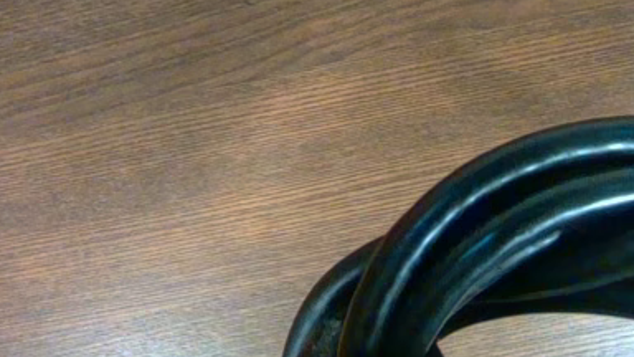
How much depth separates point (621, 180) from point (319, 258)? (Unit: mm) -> 196 mm
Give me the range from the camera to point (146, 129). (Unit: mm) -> 270 mm
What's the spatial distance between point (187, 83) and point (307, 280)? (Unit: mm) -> 112 mm
